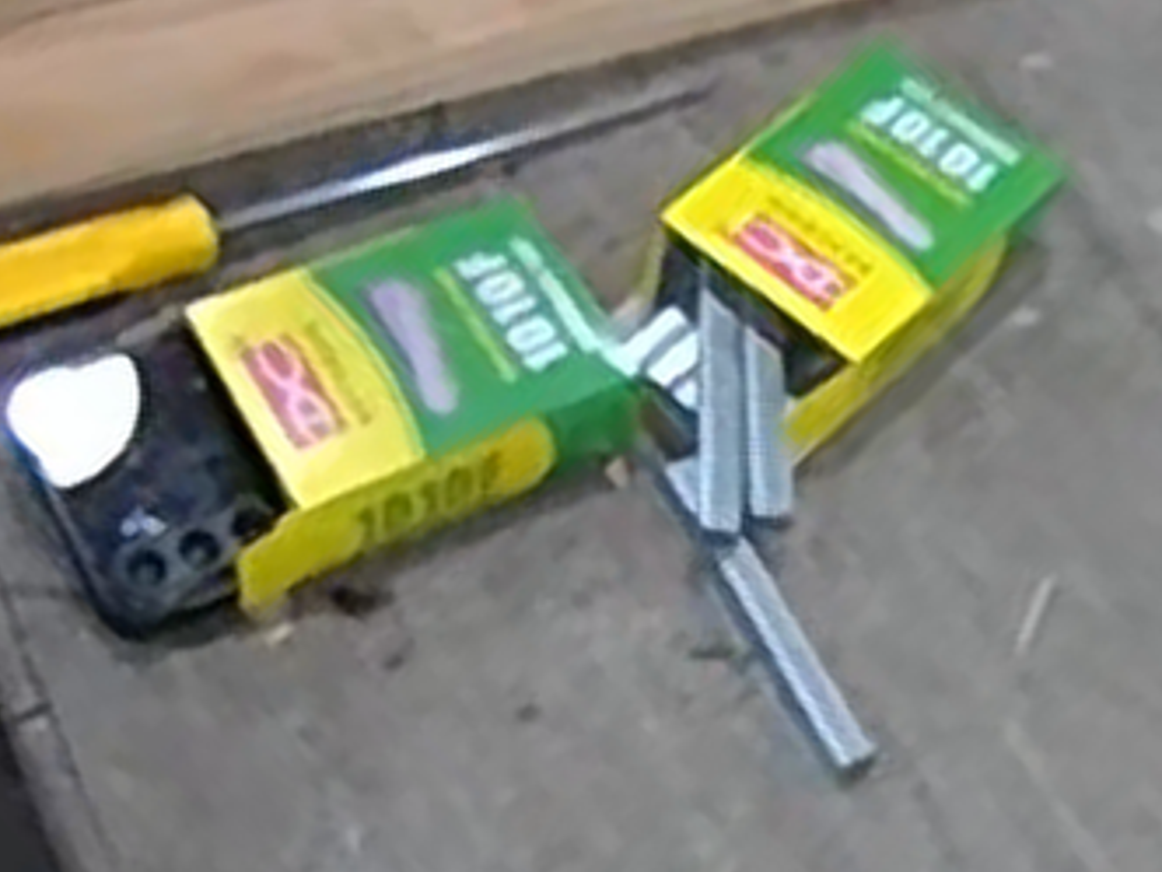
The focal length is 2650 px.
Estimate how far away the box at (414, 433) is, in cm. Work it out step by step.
Endpoints: (233, 571), (639, 391)
Physical size ≈ 12.8 cm
Size in pixels = √((639 - 233)² + (571 - 391)²) = 444 px
Distance from the camera = focal length · physical size / size in pixels = 2650 · 12.8 / 444 = 76.4 cm
